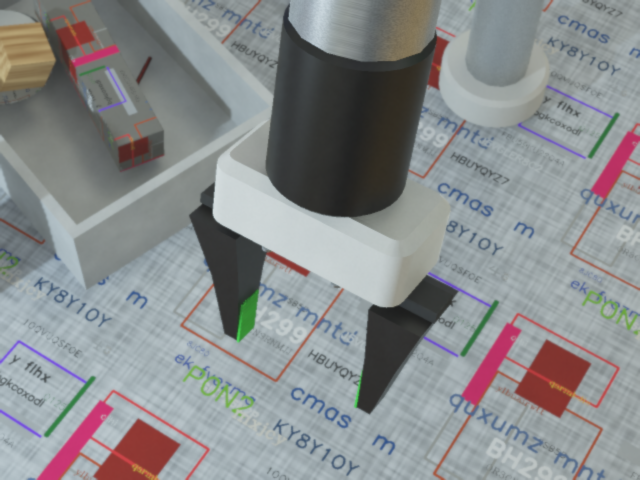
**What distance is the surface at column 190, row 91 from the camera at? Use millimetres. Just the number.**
1110

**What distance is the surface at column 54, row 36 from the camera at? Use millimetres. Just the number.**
1084

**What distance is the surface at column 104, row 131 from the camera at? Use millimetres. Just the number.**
1042

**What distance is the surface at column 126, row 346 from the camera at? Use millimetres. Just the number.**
977

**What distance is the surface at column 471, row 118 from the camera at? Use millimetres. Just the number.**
1094

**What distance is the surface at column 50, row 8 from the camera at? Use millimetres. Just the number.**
1081

